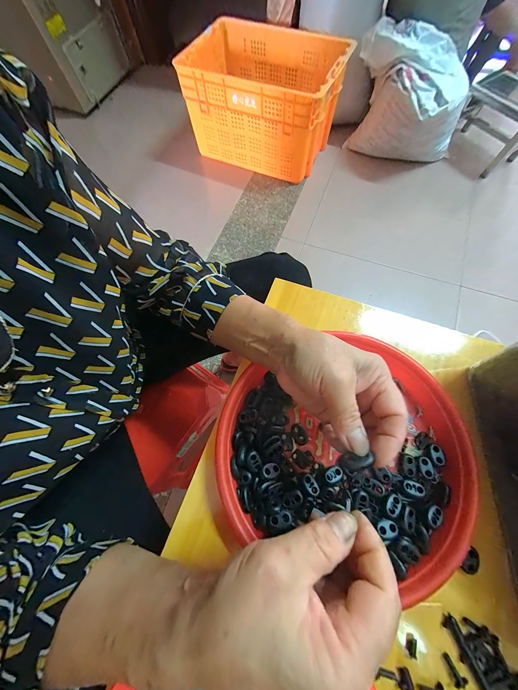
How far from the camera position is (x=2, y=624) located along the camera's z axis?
6.60 inches

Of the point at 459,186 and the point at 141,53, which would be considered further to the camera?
the point at 141,53

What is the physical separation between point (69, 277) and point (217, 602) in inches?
8.98

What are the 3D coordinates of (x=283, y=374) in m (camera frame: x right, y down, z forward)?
(0.021, 0.025, 0.198)

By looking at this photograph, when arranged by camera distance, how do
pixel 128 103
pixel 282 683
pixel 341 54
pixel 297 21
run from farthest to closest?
pixel 128 103
pixel 297 21
pixel 341 54
pixel 282 683

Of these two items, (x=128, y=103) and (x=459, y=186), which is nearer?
(x=459, y=186)

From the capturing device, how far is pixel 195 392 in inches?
18.79

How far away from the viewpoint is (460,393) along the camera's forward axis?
0.890ft

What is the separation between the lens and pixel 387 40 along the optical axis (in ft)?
2.818

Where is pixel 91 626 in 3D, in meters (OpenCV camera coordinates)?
(-0.112, 0.187, 0.156)

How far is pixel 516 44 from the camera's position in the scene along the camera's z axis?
132.3cm

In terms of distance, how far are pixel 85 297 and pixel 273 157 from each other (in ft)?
3.805

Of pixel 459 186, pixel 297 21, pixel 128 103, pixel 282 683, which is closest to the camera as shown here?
pixel 282 683

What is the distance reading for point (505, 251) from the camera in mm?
1232

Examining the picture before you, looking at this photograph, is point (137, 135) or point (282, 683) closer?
point (282, 683)

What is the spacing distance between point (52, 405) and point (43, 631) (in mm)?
157

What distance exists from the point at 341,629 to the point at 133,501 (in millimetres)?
341

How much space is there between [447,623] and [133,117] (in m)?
2.148

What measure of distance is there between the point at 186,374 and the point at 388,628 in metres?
0.442

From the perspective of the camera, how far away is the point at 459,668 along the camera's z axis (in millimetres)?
187

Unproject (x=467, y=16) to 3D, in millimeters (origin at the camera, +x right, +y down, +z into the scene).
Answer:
(871, -1370, 976)

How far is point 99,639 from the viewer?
0.493ft

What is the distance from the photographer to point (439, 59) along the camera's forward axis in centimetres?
89.7
